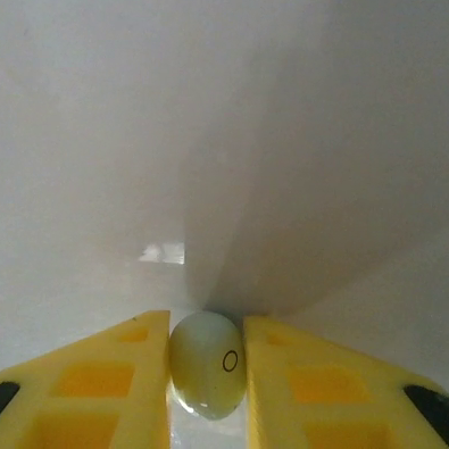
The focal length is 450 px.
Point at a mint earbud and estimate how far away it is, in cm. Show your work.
Location: (207, 362)
Opposite edges: (208, 312), (208, 418)
Size in the image = 418 − 312 = 106 px
Physical size ≈ 2.0 cm
Distance = focal length × physical size / size in the image = 450 × 2.0 / 106 = 8.5 cm
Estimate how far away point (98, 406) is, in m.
0.059
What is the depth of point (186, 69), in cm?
7.1
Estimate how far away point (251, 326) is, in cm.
8.3
